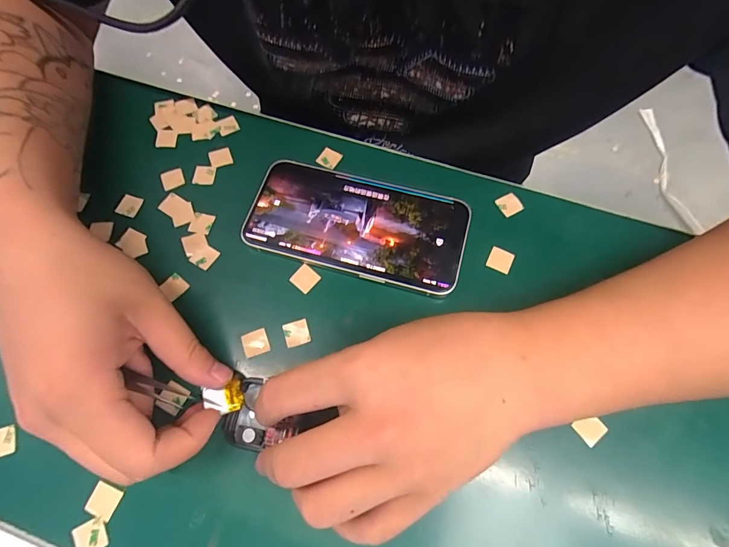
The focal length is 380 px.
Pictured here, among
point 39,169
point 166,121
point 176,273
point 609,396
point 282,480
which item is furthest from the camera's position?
point 166,121

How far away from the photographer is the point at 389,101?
11.46 inches

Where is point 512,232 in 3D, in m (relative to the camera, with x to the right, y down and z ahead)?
(0.102, -0.028, 0.266)

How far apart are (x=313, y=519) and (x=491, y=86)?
0.806 feet

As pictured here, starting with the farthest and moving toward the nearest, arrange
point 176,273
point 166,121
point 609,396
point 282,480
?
point 166,121 → point 176,273 → point 609,396 → point 282,480

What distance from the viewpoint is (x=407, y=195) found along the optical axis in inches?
10.48

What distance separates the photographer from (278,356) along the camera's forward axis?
0.234 meters

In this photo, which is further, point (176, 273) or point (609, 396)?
point (176, 273)

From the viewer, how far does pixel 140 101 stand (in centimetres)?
31.0

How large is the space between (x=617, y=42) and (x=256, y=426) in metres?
0.267

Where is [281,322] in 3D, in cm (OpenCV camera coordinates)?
(-5.3, 3.1, 24.3)

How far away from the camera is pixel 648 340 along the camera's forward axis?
18.2 centimetres

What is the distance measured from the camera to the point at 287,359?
23.3 cm

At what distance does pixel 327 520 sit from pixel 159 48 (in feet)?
5.334

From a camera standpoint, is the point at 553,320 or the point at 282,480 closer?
the point at 282,480

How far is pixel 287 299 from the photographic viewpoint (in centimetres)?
24.8

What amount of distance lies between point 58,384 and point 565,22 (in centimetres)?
27.7

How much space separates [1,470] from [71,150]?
18.8cm

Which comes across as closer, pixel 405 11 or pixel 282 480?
pixel 282 480

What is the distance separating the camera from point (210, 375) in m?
0.206

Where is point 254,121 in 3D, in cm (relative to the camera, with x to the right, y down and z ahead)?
(-8.6, -11.9, 30.3)

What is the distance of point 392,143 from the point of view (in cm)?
32.1

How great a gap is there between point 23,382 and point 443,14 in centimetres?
26.5
